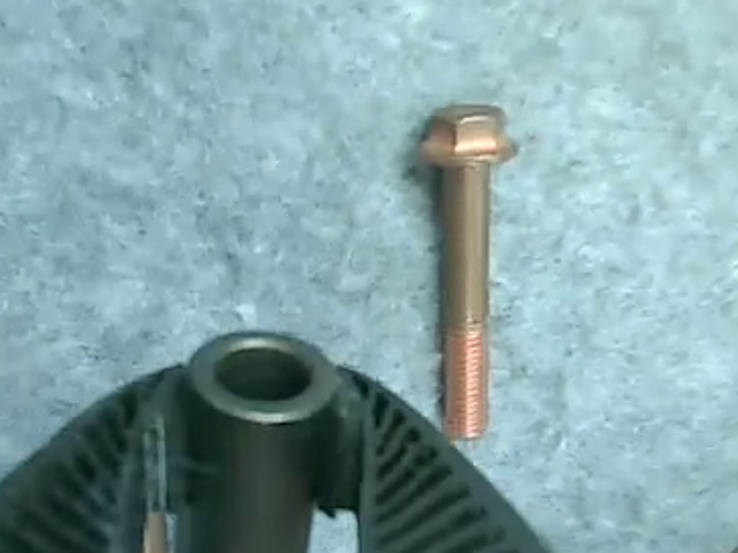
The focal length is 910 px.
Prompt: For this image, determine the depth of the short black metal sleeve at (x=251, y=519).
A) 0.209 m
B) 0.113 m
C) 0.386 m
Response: B

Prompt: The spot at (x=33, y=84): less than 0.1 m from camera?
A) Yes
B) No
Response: B

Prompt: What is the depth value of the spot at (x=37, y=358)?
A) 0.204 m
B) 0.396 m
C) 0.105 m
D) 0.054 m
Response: A

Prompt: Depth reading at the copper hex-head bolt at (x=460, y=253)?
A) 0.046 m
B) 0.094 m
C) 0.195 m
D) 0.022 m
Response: C

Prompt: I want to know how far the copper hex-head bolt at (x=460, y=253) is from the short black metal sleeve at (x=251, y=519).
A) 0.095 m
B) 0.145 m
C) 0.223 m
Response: A

